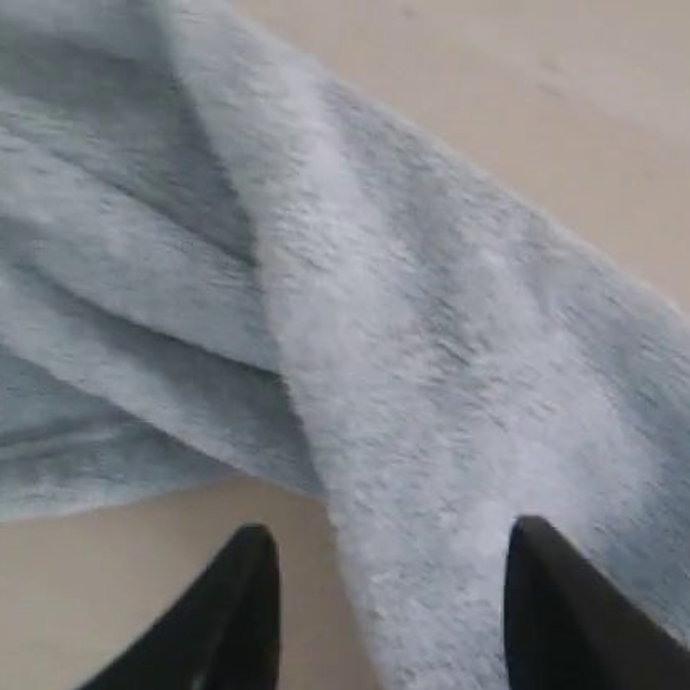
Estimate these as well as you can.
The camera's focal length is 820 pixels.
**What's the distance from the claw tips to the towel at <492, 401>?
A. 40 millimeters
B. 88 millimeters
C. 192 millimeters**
B.

